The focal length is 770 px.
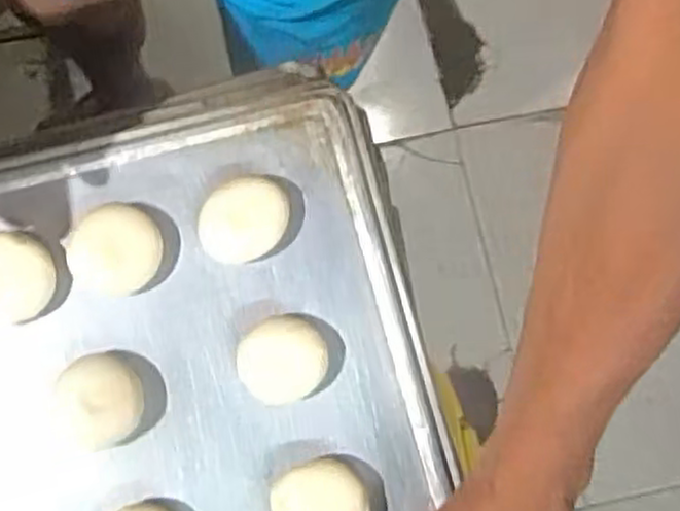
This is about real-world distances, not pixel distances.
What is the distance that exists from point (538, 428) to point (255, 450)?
0.162 m

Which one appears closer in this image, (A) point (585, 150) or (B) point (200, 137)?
(A) point (585, 150)

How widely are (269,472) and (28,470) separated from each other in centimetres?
13.2

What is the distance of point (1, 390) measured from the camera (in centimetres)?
42.0

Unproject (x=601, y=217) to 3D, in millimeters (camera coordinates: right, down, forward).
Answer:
(99, -14, 301)

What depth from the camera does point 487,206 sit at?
3.908 feet

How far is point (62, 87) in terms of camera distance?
1.191m

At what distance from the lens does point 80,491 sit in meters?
0.416

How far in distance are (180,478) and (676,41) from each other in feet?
1.052

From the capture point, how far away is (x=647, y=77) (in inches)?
10.79

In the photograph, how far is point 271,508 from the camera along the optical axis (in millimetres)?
413

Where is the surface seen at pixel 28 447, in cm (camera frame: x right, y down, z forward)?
(-17.3, 10.6, 41.7)

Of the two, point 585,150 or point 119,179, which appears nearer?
point 585,150

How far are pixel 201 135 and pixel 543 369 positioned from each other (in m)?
0.238

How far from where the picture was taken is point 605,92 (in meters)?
0.294

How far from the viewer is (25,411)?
0.419 meters

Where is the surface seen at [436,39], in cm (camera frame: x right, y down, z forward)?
(15.1, -34.3, 123.7)

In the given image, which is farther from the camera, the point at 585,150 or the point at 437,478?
the point at 437,478

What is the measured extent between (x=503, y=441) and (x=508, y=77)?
37.41 inches

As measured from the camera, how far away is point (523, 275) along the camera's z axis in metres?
1.145

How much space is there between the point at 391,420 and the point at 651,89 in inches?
9.29
